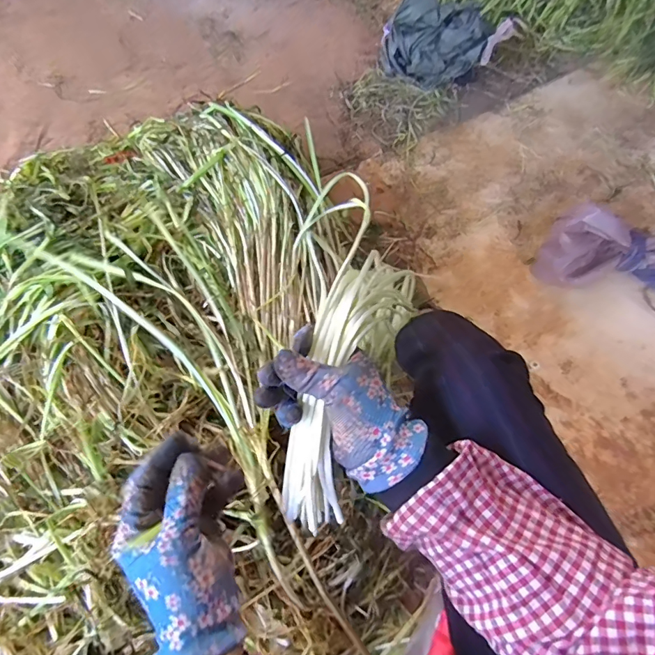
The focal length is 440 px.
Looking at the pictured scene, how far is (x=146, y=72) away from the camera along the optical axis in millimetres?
1036

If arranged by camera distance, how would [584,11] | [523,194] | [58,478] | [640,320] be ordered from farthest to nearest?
[584,11] > [523,194] > [640,320] > [58,478]

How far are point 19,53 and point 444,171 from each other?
3.470 ft

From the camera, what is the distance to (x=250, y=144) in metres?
0.671

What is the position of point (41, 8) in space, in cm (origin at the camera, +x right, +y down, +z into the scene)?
(-75.8, -84.5, 113.6)

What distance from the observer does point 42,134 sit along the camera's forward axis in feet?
3.124

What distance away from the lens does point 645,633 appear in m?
0.264

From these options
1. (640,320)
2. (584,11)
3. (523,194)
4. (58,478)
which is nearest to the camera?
(58,478)

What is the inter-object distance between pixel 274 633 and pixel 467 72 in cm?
114.5

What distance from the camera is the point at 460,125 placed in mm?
1002

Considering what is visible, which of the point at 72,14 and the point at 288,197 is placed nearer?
the point at 288,197

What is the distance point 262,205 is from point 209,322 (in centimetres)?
18.2

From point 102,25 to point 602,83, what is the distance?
4.091 feet

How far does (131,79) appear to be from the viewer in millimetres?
1018

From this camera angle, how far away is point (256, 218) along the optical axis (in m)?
0.618

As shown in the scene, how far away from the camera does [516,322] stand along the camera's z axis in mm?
830

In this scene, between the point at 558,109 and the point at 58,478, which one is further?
the point at 558,109

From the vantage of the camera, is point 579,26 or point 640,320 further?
point 579,26

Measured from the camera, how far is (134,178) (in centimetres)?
69.0

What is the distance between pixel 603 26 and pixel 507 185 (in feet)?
1.727

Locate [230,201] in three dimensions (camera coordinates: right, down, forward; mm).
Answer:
(-143, -187, 644)

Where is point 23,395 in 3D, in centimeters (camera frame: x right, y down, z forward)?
(-36.0, 8.0, 51.6)

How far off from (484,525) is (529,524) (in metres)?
0.034
